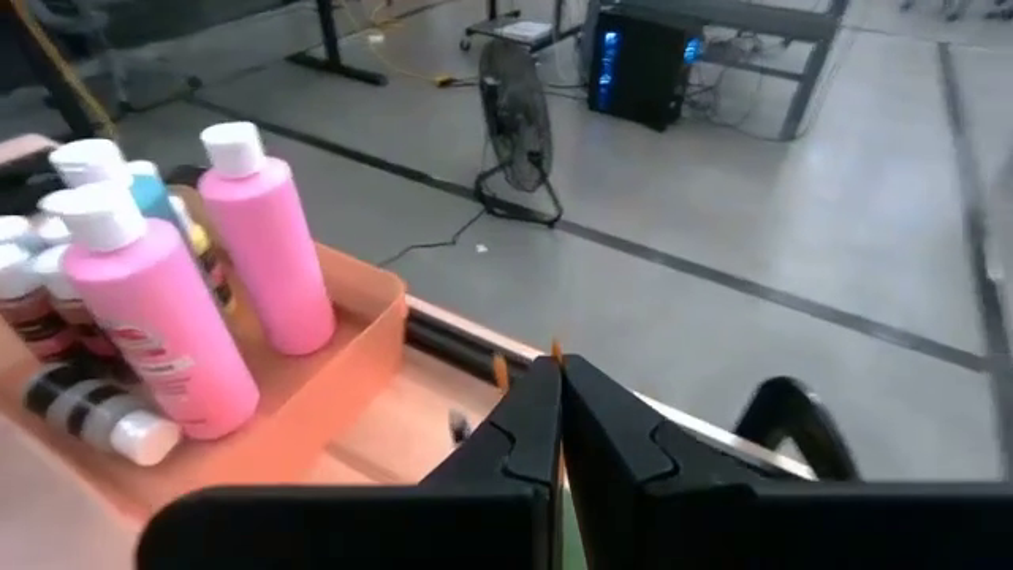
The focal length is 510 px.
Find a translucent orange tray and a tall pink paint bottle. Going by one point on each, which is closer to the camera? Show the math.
Translucent orange tray: pixel (322, 387), depth ≈ 28.3 cm
Tall pink paint bottle: pixel (128, 260), depth ≈ 23.4 cm
Comparison: 23.4 < 28.3
Answer: tall pink paint bottle
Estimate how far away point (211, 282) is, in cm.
36.8
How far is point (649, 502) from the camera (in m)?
0.055
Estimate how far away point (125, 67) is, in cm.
282.4
